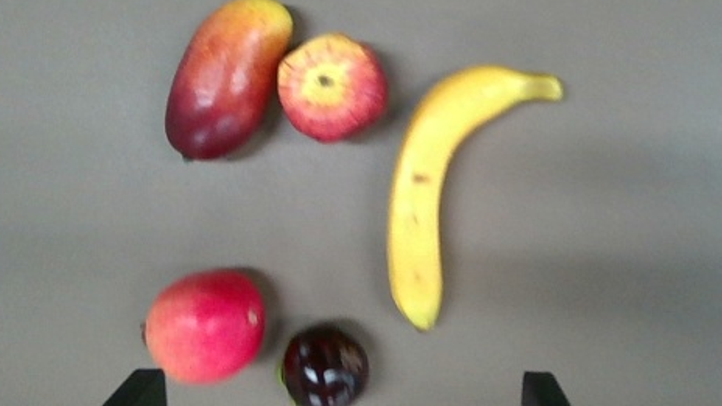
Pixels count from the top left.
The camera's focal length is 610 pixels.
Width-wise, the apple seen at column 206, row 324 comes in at 7.7 cm.
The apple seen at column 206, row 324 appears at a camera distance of 39.0 cm.
